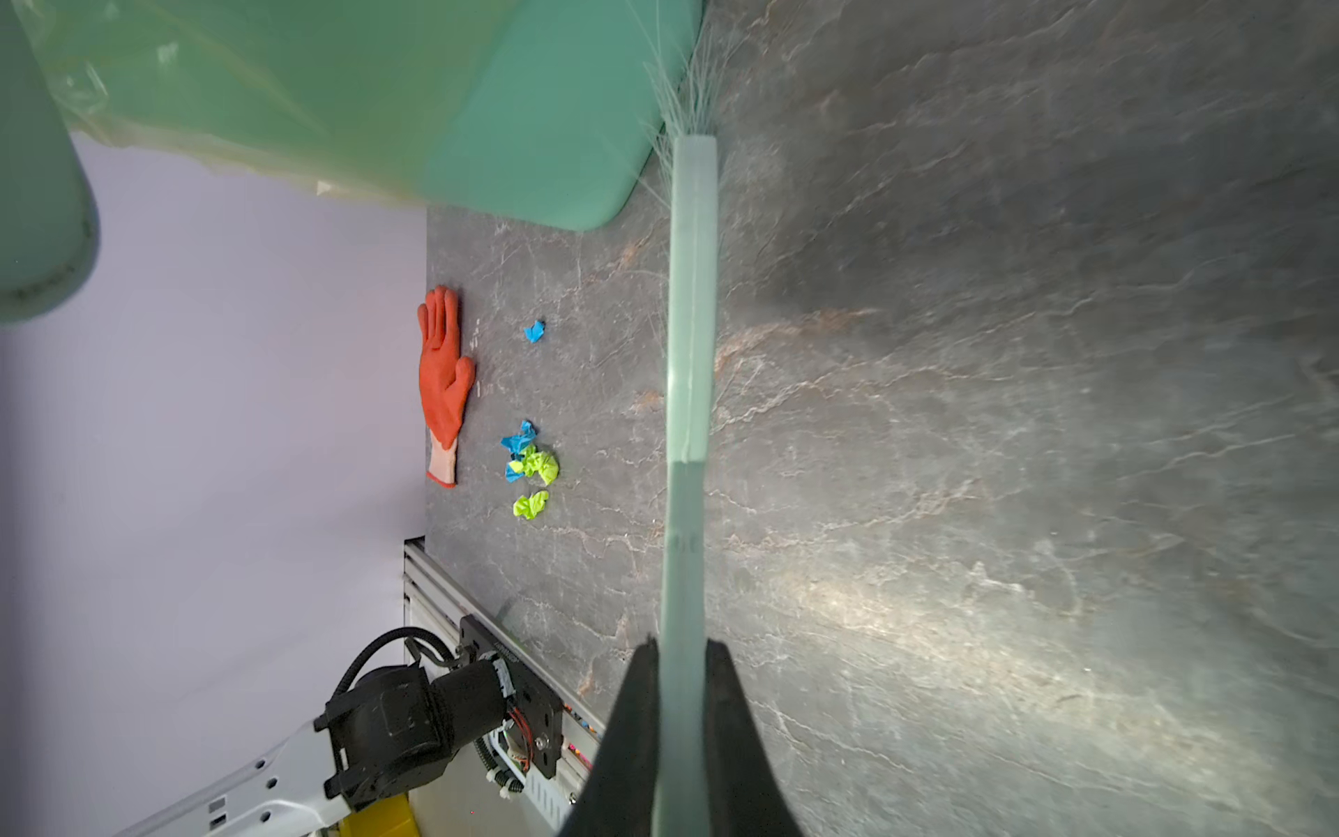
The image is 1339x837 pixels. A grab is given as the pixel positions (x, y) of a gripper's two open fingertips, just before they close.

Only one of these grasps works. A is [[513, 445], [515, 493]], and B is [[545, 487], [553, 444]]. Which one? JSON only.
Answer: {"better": "B", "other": "misses"}

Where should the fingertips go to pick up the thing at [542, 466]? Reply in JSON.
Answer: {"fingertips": [[515, 430], [560, 485]]}

